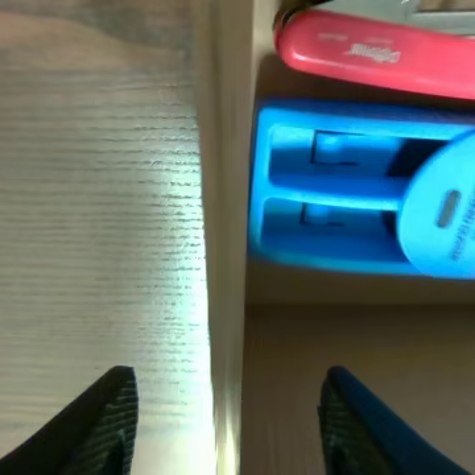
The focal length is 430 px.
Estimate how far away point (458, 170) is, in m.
0.12
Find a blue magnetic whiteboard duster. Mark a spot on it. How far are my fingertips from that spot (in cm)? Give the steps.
Where the fingertips would meet: pixel (220, 389), depth ~ 9.5 cm
Blue magnetic whiteboard duster: pixel (401, 190), depth ~ 13.2 cm
Forward = object depth - fingertip depth = 13.2 - 9.5 = 3.7 cm
Right of the fingertips ~ 5.6 cm
Down from the fingertips ~ -4.8 cm
Distance = sqrt(forward**2 + right**2 + down**2) = sqrt(3.7**2 + 5.6**2 + (-4.8)**2) = 8.3 cm
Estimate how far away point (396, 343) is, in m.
0.17
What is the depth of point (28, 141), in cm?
14.8
